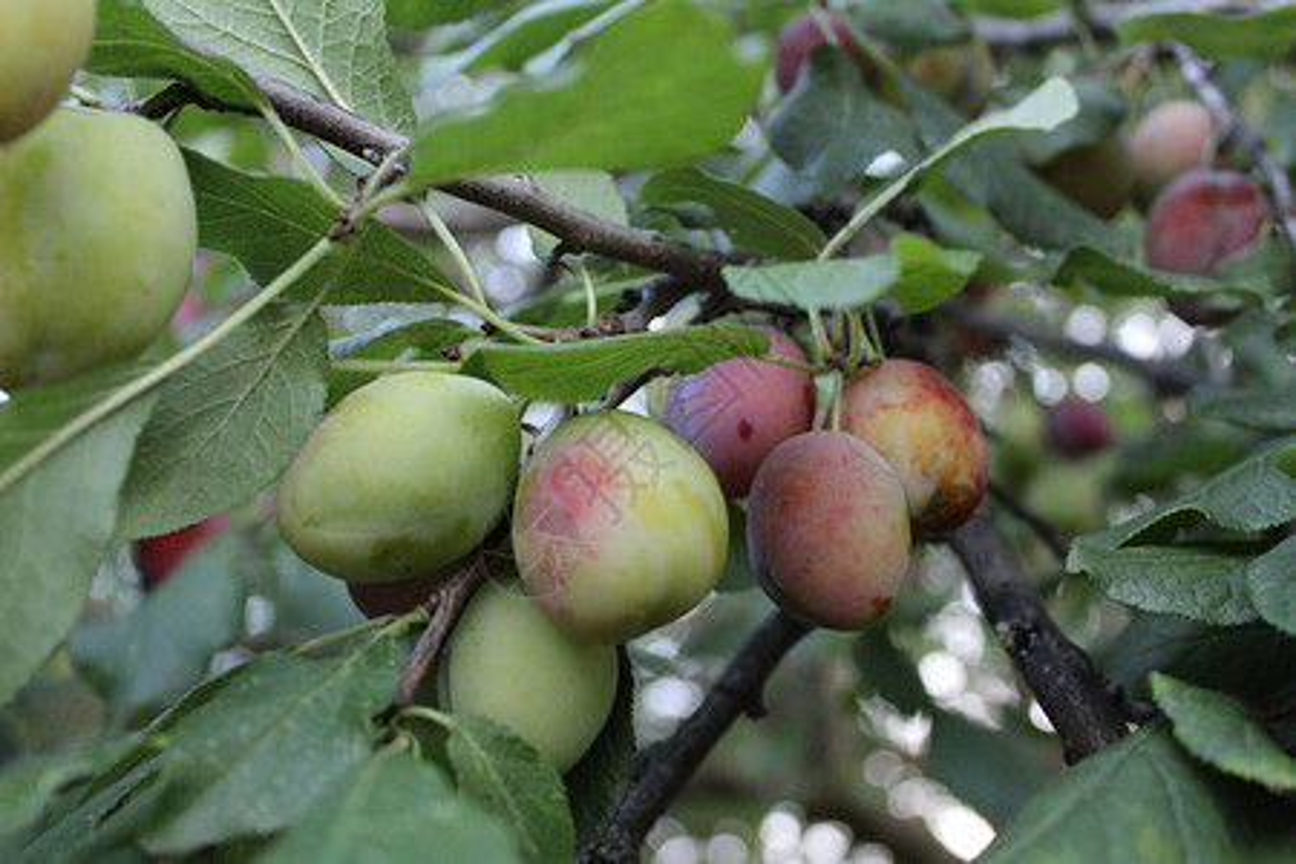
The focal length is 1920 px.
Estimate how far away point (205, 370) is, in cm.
34.4
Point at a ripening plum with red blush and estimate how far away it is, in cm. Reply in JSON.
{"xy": [828, 531], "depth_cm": 36.1}
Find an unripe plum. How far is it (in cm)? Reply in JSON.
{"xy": [401, 476], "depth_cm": 33.4}
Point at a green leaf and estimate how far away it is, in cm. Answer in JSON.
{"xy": [612, 361], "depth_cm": 34.2}
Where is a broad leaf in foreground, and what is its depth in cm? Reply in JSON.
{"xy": [269, 744], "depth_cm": 31.1}
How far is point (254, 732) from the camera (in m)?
0.31
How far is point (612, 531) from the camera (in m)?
0.33
